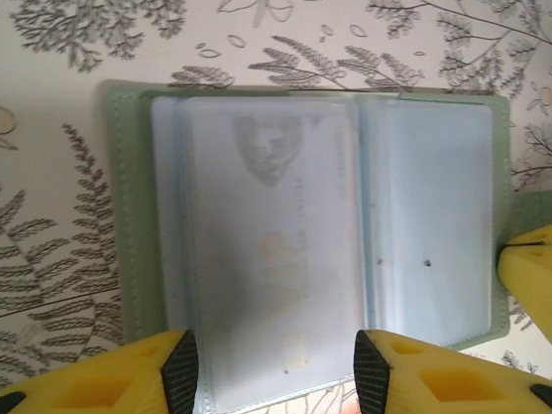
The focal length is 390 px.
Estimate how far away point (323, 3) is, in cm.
13.6
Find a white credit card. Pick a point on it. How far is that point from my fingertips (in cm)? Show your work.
Where the fingertips would meet: pixel (276, 347), depth: about 9.4 cm
White credit card: pixel (269, 175), depth: about 11.8 cm
Ahead = object depth - fingertip depth = 11.8 - 9.4 = 2.4 cm
Right of the fingertips: about -0.2 cm
Down from the fingertips: about -4.4 cm
Total distance = sqrt(ahead^2 + right^2 + down^2) = sqrt(2.4^2 + (-0.2)^2 + (-4.4)^2) = 5.0 cm
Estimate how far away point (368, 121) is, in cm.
13.5
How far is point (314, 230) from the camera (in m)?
0.125
